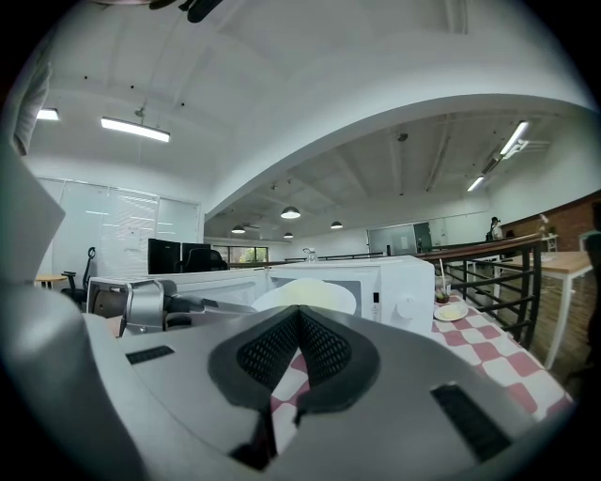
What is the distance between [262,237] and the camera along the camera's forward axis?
5815mm

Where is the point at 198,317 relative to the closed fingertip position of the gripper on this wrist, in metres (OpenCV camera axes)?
(-0.089, 0.020, -0.002)

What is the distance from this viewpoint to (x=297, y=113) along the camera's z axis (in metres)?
1.469

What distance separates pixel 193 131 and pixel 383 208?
250.11 inches

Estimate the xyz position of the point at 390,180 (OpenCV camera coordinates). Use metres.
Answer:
(3.029, -1.977, 4.168)

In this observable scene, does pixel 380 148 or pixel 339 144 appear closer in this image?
pixel 339 144

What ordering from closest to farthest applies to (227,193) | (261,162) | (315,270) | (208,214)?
(315,270)
(261,162)
(227,193)
(208,214)

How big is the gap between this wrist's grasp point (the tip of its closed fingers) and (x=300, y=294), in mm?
101

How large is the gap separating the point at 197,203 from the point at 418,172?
630.4 cm

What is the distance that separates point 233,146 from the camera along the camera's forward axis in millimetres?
2502

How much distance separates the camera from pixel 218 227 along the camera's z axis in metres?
5.077

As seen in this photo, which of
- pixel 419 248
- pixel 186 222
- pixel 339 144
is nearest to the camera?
pixel 339 144

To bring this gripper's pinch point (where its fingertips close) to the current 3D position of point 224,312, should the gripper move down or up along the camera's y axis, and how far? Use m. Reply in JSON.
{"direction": "down", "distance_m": 0.020}

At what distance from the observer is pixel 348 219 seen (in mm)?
5787

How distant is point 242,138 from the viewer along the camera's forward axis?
2277 millimetres

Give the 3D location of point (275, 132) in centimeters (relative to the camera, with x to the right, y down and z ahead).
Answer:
(-35.3, -146.0, 167.0)

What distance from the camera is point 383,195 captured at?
5.151m

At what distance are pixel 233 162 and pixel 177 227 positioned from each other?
1.836 metres

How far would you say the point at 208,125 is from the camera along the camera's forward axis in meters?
2.022

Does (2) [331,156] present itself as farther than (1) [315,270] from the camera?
Yes

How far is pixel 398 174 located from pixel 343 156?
2.091 meters

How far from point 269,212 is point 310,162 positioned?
10.087 feet

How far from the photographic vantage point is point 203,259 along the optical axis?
3.674ft

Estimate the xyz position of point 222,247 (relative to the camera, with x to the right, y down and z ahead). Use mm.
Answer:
(-3131, 346, 5169)

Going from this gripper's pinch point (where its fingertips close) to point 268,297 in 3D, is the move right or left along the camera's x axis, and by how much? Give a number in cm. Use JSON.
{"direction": "left", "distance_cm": 4.3}

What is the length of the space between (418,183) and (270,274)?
19.772 feet

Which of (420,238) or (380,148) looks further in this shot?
(420,238)
